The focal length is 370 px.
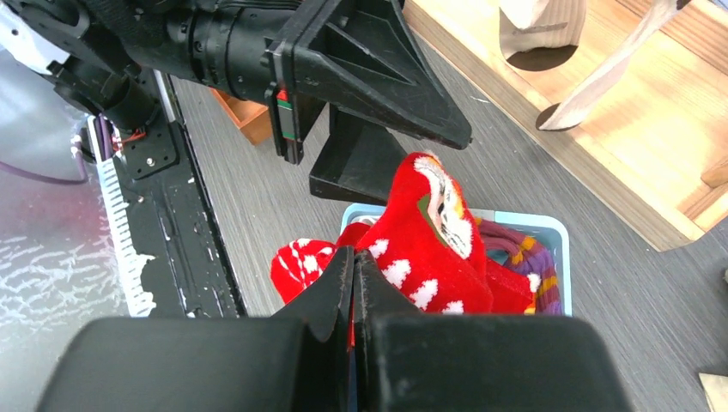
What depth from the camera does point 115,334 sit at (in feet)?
0.109

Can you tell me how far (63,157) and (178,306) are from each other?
0.989 feet

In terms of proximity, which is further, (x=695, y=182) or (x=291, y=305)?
(x=695, y=182)

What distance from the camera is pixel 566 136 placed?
0.402 meters

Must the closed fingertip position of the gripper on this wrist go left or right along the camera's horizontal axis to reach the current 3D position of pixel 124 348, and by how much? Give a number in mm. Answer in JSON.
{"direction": "left", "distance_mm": 18}

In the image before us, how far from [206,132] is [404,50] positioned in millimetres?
416

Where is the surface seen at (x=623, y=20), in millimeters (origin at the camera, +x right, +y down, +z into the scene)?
(345, -249, 479)

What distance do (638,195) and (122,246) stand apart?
1.969 feet

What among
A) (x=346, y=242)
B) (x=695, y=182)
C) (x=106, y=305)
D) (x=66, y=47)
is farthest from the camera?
(x=106, y=305)

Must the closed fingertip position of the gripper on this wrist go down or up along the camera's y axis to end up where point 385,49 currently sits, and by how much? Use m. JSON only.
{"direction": "up", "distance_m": 0.094}

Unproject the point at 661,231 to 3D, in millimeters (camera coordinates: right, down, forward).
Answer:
(305, 21, 371)

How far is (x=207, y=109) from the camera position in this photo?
20.92 inches

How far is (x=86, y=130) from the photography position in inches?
21.45

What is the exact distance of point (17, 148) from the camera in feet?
1.806

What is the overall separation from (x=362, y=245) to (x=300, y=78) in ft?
0.254

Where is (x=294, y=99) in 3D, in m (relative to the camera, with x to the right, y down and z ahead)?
(-0.030, -0.052, 0.174)

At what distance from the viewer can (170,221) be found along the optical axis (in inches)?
19.01

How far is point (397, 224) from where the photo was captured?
0.158 meters

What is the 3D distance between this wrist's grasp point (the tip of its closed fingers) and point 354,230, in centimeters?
20.1

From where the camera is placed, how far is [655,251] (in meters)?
0.397

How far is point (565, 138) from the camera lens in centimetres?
40.5

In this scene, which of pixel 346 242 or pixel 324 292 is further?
pixel 346 242

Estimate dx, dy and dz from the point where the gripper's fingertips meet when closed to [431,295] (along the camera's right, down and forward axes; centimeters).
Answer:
(3.2, 1.6, 0.1)

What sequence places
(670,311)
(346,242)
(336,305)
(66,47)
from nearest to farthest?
(336,305) → (66,47) → (346,242) → (670,311)

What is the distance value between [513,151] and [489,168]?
0.037 meters

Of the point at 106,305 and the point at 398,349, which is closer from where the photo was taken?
the point at 398,349
